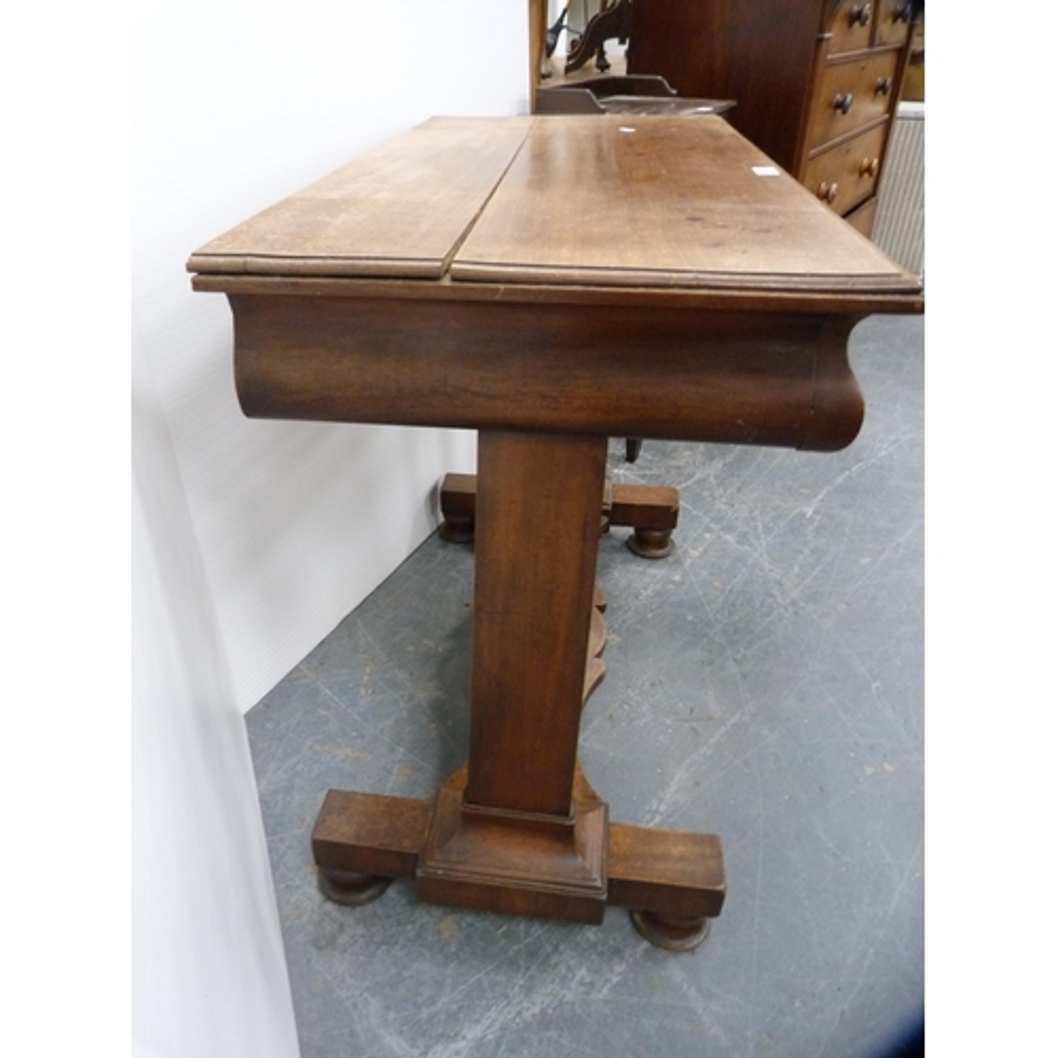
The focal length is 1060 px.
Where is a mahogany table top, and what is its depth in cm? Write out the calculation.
Location: (563, 216)
Opposite edges: (202, 248), (919, 286)
Apparent span = √((919 − 202)² + (286 − 248)²) = 718 px
Actual span ≈ 58.4 cm
Distance = focal length × actual span ÷ apparent span = 1060 × 58.4 ÷ 718 = 86.2 cm
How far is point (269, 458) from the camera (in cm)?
136.8
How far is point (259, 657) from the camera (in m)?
1.451
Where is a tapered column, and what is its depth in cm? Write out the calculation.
Location: (530, 614)
Opposite edges: (517, 809), (542, 436)
Apparent span = √((542 − 517)² + (809 − 436)²) = 374 px
Actual span ≈ 34.8 cm
Distance = focal length × actual span ÷ apparent span = 1060 × 34.8 ÷ 374 = 98.6 cm
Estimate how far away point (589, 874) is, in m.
1.113
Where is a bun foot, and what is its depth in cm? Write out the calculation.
Location: (671, 932)
Opposite edges: (633, 923), (705, 936)
Apparent span = √((705 − 633)² + (936 − 923)²) = 73 px
Actual span ≈ 7.9 cm
Distance = focal length × actual span ÷ apparent span = 1060 × 7.9 ÷ 73 = 114.7 cm
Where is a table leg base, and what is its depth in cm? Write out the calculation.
Location: (521, 860)
Opposite edges: (314, 834), (724, 889)
Apparent span = √((724 − 314)² + (889 − 834)²) = 414 px
Actual span ≈ 44.4 cm
Distance = focal length × actual span ÷ apparent span = 1060 × 44.4 ÷ 414 = 113.7 cm
